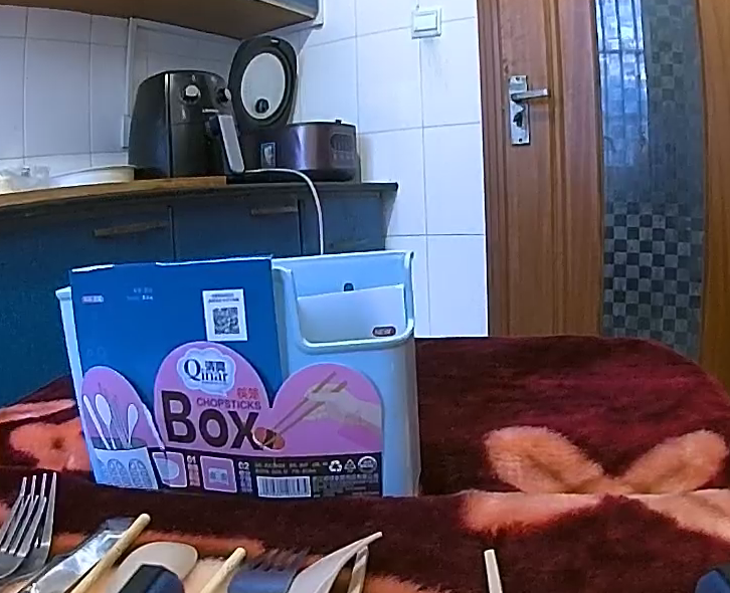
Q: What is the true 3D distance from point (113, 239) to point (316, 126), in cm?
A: 73.8 cm
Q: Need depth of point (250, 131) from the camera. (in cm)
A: 159.7 cm
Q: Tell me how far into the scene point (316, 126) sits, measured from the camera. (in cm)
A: 153.1 cm
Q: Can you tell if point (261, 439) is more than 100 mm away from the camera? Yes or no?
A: yes
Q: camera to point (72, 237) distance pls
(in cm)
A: 86.6 cm
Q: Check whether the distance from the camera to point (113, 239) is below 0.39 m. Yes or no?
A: no
